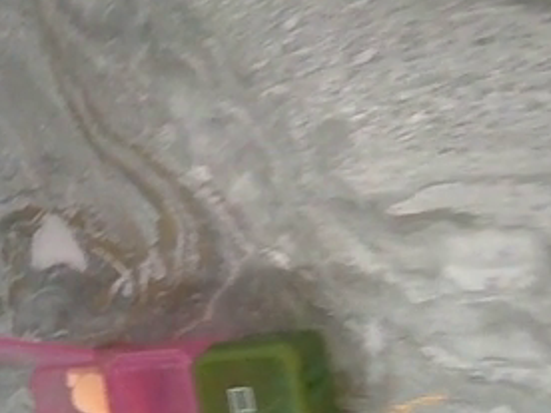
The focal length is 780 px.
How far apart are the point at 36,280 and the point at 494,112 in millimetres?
151

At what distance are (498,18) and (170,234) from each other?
108mm

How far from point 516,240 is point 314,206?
0.053 metres

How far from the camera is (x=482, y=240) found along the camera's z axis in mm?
185

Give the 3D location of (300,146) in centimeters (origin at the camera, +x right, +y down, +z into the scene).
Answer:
(0.7, -1.6, 20.5)

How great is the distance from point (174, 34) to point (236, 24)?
0.020 m

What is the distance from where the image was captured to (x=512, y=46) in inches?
6.96

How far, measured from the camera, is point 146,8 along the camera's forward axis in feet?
0.731

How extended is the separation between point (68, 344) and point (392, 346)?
10.6 centimetres

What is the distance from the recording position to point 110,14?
0.752ft

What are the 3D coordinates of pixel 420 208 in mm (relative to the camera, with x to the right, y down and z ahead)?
(36, 0, 191)

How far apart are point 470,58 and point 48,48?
0.426ft

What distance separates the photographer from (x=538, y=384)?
0.596 feet

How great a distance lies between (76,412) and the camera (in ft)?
0.725

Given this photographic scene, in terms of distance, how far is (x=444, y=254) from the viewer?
0.621 feet

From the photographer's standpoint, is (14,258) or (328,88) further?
(14,258)

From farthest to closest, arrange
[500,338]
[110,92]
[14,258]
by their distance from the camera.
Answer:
1. [14,258]
2. [110,92]
3. [500,338]

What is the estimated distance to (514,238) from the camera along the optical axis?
0.181m

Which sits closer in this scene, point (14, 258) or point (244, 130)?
point (244, 130)

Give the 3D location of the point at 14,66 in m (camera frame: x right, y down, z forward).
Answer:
(-0.080, -0.044, 0.247)

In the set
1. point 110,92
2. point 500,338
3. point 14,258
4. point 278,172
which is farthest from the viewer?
point 14,258

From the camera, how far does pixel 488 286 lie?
0.185 meters

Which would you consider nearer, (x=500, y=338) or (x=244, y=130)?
(x=500, y=338)
